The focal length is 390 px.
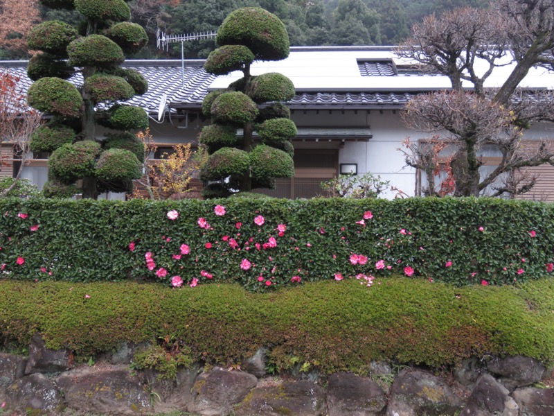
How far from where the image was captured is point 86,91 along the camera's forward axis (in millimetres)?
5797

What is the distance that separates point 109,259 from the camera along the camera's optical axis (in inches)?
189

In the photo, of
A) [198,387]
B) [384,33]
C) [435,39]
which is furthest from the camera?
[384,33]

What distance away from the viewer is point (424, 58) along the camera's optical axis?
21.0ft

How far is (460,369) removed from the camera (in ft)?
13.9

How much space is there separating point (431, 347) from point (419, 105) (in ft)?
10.6

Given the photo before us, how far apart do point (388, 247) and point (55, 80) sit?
16.4 feet

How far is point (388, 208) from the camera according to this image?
4.71 meters

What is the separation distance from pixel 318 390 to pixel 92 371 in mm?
2540

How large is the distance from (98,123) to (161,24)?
55.1 feet

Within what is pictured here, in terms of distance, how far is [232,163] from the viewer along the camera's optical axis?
17.5 feet

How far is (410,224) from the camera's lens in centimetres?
467

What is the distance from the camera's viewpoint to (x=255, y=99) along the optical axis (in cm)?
591

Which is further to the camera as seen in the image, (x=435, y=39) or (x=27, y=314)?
(x=435, y=39)

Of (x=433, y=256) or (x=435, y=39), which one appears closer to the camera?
(x=433, y=256)

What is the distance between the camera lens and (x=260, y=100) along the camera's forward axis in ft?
19.4

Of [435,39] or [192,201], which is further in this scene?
[435,39]

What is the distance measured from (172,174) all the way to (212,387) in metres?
4.68

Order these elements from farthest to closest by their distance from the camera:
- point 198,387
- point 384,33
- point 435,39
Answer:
point 384,33
point 435,39
point 198,387

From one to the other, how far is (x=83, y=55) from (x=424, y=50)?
5110 mm

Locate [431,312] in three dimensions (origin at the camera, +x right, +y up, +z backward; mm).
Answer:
(1688, -1142, -4289)

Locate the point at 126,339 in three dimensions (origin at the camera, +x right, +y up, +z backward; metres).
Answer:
(-1.70, -1.48, -4.41)

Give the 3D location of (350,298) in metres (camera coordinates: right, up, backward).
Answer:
(0.84, -1.02, -4.43)
